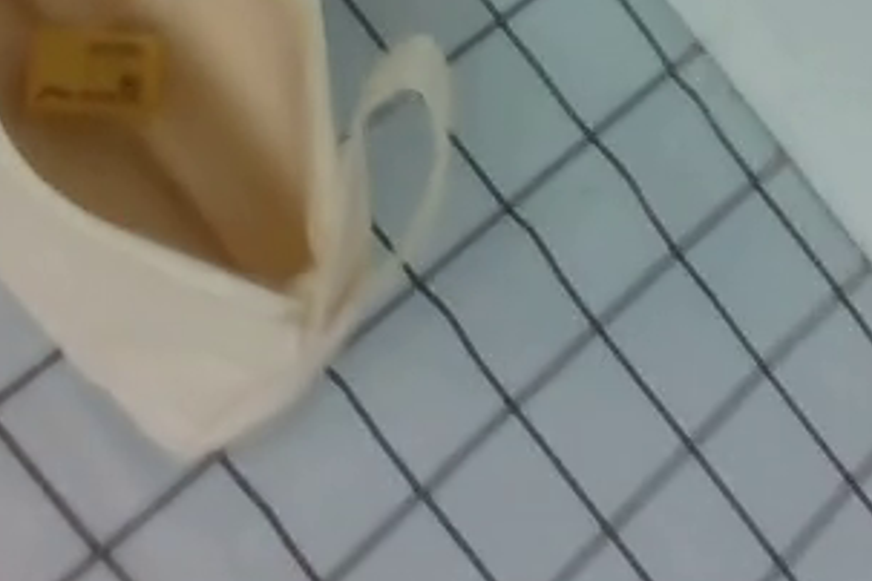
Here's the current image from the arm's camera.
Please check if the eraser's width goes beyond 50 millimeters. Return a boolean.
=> false
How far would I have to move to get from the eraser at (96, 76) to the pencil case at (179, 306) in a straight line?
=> Straight line: 104 millimeters.
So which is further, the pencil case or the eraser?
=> The farther one is the eraser.
